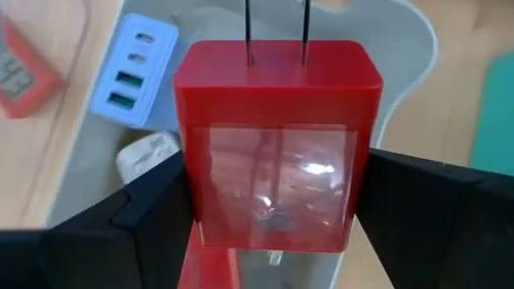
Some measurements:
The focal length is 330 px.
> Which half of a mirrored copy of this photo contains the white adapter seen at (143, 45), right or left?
right
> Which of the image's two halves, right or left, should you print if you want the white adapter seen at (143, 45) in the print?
left
